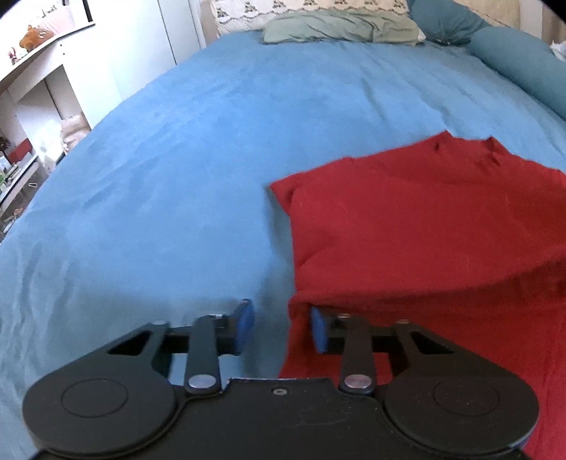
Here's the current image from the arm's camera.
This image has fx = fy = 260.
estimated depth of the blue bedspread at <198, 149>: 12 inches
estimated depth of the red garment at <417, 226>: 7 inches
estimated depth of the point at <437, 147>: 10 inches
estimated depth of the point at <70, 304>: 7 inches
